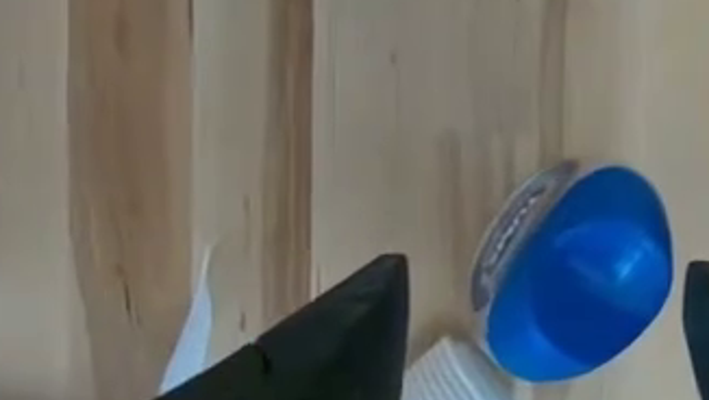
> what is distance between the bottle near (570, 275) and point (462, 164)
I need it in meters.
Around 0.096 m.
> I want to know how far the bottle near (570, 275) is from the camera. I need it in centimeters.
Maybe 18.6 cm.
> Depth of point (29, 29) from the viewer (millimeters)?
279 mm from the camera.
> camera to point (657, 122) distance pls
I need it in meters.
About 0.269 m from the camera.
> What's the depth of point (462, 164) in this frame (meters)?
It's about 0.275 m away.
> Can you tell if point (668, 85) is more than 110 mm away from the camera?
yes
